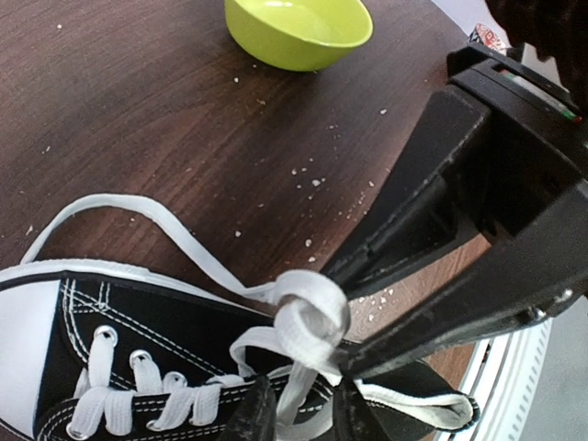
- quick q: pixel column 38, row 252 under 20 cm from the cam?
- Yep
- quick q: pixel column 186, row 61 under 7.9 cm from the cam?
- Nope
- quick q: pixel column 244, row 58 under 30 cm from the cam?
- Yep
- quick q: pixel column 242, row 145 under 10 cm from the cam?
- Nope
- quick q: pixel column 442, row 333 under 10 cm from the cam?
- Yep
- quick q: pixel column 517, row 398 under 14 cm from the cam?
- Nope
